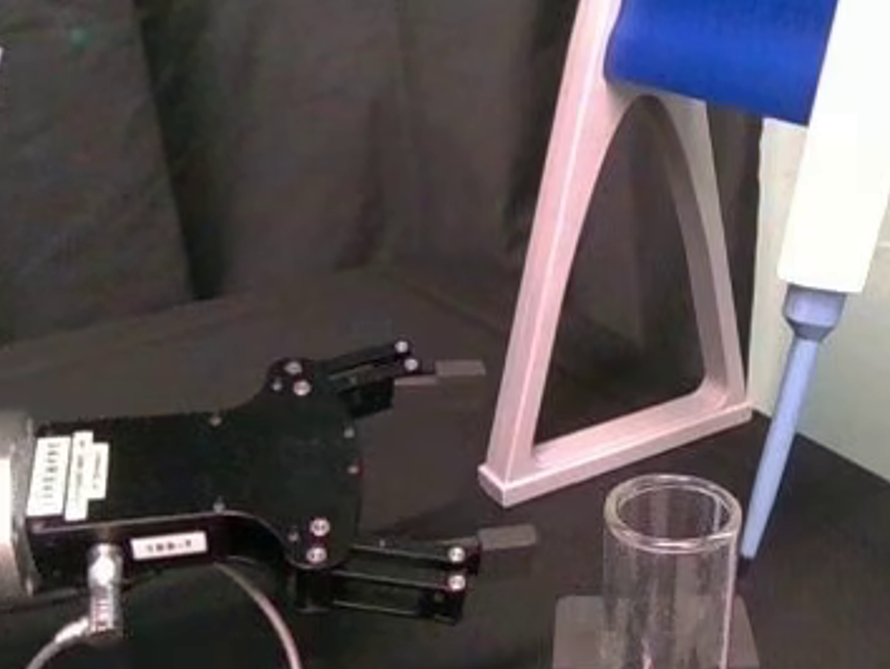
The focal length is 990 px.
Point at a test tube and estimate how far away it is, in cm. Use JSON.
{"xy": [667, 524], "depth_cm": 14.1}
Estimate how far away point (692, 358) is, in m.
0.917
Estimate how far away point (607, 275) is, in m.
0.912
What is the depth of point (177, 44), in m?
0.656
